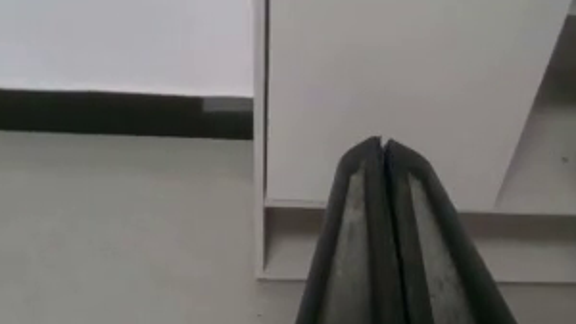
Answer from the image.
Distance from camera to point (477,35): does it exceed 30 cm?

yes

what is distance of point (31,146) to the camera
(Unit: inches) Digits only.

30

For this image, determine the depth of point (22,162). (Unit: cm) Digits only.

74

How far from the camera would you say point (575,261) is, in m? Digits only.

0.66

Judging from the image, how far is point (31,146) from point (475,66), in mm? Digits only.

531

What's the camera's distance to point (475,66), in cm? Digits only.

46

